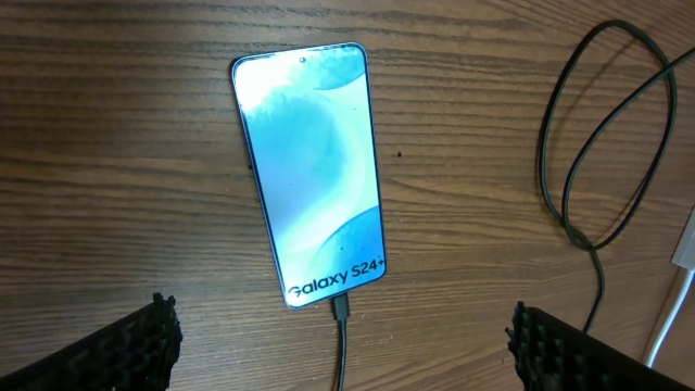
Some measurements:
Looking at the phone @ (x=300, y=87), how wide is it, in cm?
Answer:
7.4
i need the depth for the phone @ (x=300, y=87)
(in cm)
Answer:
19.2
